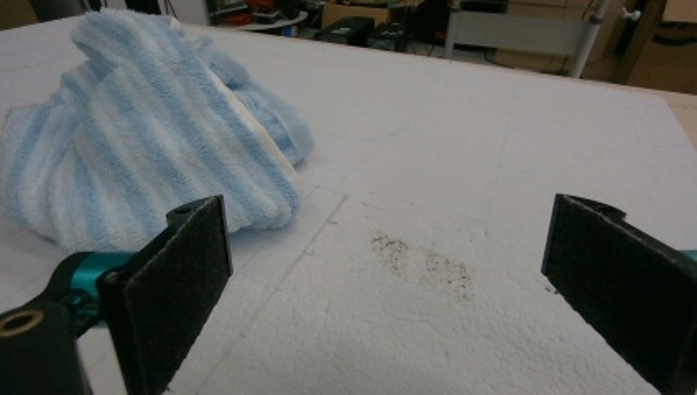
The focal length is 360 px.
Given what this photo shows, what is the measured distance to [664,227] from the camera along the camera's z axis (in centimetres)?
18.5

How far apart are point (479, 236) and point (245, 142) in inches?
4.85

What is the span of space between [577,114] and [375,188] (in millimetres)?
200

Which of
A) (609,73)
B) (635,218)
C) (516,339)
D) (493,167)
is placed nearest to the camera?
(516,339)

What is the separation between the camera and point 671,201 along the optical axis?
7.95 inches

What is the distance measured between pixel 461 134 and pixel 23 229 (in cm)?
26.7

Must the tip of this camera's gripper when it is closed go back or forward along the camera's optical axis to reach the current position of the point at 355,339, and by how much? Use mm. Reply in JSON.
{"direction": "forward", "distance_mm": 22}

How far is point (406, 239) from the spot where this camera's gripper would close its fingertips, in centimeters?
6.9

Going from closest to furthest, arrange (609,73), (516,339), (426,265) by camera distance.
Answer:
(516,339) → (426,265) → (609,73)

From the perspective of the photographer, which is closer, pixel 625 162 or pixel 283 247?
pixel 283 247

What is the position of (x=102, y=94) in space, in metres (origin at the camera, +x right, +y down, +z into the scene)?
(-0.115, -0.048, 0.166)

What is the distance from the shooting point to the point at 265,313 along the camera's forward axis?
143mm

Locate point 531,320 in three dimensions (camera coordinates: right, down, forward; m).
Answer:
(0.073, 0.049, 0.142)

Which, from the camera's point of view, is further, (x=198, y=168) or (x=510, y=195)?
(x=510, y=195)

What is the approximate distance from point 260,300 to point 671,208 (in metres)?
0.22

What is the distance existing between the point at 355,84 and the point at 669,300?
1.007ft

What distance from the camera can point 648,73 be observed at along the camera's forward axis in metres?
1.75

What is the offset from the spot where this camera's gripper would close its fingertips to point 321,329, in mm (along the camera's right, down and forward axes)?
(-19, 45, 25)

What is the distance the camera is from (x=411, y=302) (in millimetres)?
148

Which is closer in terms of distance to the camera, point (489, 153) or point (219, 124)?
point (219, 124)

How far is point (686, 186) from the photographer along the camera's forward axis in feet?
0.70

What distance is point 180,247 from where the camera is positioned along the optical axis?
72mm

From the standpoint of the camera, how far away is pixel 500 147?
248mm

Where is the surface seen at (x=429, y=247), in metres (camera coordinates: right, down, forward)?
(0.039, 0.024, 0.172)

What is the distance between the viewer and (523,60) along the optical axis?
7.129ft

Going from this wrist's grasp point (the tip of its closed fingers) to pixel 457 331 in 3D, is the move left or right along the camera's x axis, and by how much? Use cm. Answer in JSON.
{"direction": "right", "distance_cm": 3.4}
